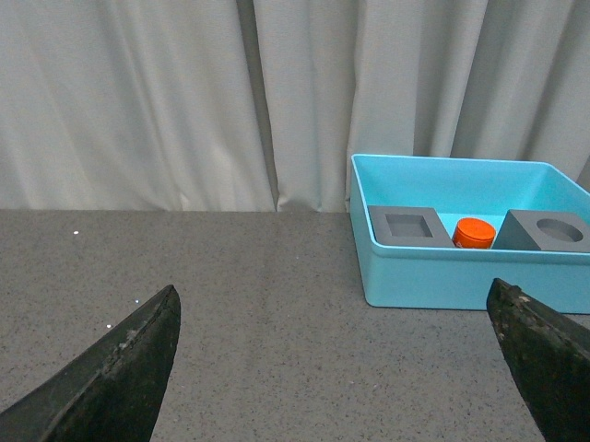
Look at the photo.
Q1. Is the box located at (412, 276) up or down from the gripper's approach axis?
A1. You'd move down.

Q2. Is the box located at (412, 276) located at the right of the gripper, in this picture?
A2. Yes.

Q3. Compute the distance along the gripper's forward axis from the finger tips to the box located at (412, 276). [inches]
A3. That'd be 9.9 in.

